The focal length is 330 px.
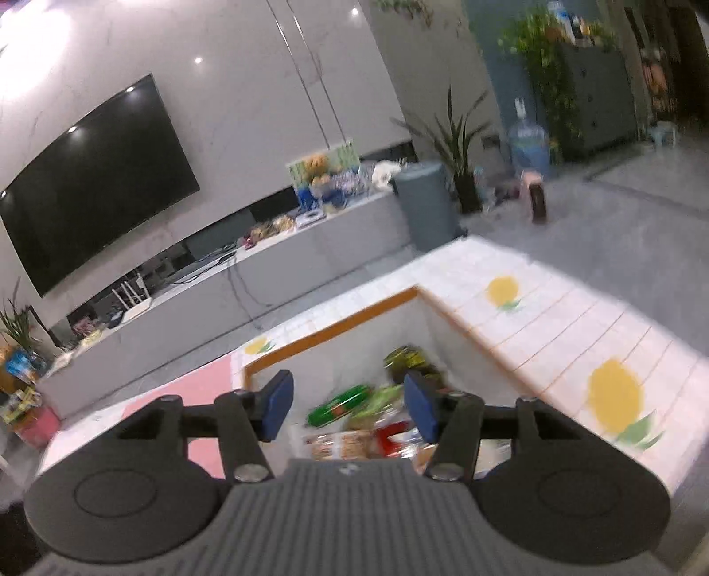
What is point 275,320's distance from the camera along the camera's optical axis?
4.883 feet

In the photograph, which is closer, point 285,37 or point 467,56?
point 285,37

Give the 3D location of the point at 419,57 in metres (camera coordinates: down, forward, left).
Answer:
(-1.382, 1.519, -0.403)

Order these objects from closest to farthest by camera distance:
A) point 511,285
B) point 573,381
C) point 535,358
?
point 573,381 < point 535,358 < point 511,285

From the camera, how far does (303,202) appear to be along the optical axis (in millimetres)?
1645

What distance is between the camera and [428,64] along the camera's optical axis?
5.080 feet

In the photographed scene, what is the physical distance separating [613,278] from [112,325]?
2230 millimetres

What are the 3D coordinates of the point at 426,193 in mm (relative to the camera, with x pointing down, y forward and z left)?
(-450, 1368, -329)

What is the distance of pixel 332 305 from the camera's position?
1.992 ft

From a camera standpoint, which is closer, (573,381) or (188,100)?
(573,381)

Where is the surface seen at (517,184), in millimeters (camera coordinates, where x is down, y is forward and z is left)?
(-704, 1792, -1036)

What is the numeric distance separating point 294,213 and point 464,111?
1.211 m

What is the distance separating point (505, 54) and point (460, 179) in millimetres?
1086

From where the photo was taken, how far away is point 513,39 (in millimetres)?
1496

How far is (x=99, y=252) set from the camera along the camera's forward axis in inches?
55.04

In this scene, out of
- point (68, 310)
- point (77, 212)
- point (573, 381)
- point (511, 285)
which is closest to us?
point (573, 381)

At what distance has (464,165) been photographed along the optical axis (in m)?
1.648

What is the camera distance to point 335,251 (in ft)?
5.082

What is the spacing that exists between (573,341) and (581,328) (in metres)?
0.028

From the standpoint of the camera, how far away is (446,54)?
5.062ft

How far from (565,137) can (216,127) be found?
2273 millimetres

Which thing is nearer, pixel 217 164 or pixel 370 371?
pixel 370 371

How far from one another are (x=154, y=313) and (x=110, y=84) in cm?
121.4
